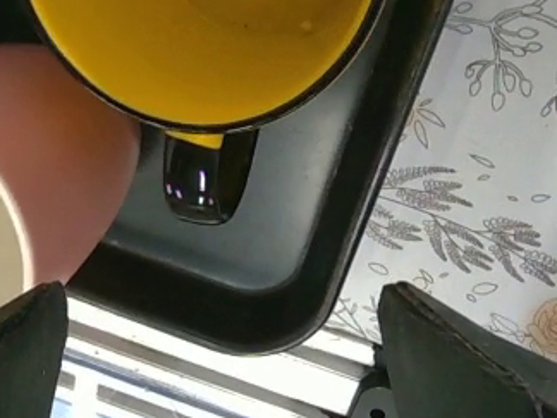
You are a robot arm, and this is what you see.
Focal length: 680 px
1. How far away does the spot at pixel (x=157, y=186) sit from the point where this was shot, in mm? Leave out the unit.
268
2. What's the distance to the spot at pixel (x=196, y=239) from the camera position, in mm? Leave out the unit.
273
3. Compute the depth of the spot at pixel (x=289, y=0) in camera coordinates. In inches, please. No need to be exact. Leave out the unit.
9
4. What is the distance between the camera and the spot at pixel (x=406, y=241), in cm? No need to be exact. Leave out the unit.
26
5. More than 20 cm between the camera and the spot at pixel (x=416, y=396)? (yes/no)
no
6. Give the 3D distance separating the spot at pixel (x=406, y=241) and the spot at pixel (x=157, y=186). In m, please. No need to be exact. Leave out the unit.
0.10
